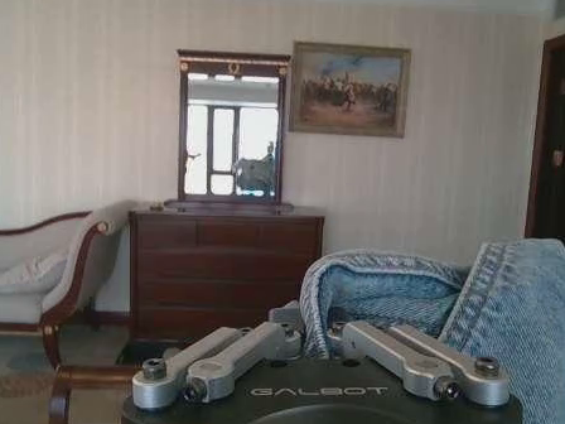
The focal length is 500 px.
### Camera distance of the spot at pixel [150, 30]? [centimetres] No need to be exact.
323cm.

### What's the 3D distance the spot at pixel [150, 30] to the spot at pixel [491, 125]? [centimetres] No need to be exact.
245cm.

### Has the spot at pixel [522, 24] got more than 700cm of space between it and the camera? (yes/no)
No.

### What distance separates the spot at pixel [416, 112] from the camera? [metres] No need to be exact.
3.48m.

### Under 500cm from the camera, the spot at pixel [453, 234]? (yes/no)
Yes.

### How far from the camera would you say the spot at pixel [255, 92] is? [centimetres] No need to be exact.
332cm.

